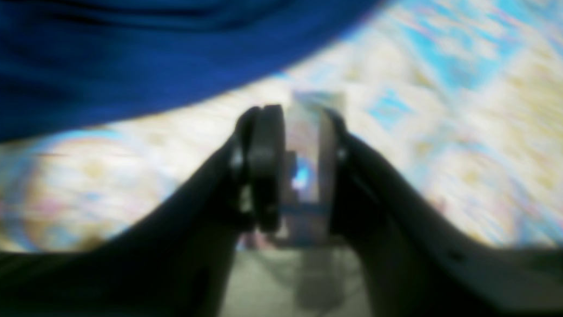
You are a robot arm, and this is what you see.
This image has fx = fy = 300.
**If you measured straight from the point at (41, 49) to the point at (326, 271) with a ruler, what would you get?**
219 millimetres

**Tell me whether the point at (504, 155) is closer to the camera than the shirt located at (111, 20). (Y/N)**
N

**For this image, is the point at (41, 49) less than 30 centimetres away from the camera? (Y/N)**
Y

